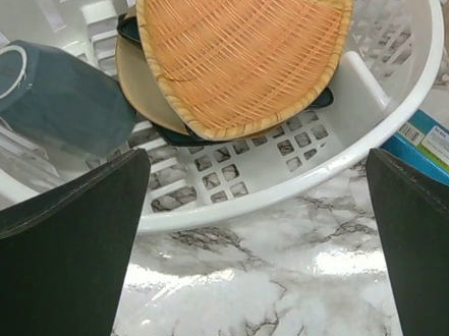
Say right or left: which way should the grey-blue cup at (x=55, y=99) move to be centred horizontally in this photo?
Right.
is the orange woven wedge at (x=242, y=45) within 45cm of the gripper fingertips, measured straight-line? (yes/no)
Yes.
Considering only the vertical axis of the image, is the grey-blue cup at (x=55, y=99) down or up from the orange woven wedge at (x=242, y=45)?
Down.
